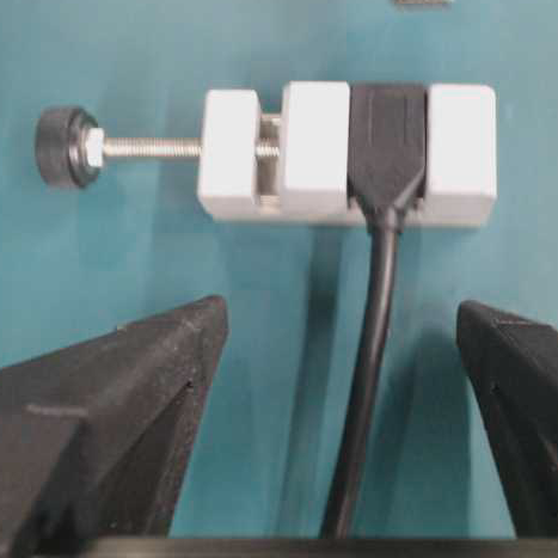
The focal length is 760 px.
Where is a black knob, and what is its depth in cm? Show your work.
Location: (62, 127)
Edges: (65, 108), (67, 188)
Size in pixels = √((67 - 65)² + (188 - 108)²) = 80 px
Actual size ≈ 1.8 cm
Depth = focal length × actual size / size in pixels = 760 × 1.8 / 80 = 17.1 cm
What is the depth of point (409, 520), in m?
0.164
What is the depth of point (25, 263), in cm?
18.5
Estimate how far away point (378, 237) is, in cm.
16.0
